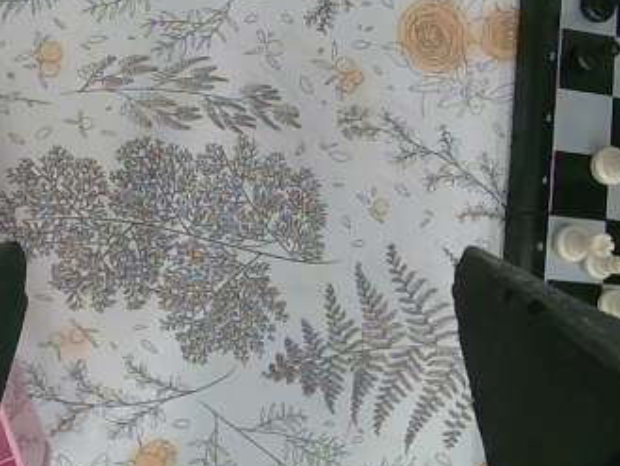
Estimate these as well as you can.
flowered tablecloth in view: Yep.
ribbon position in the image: Ribbon not found.
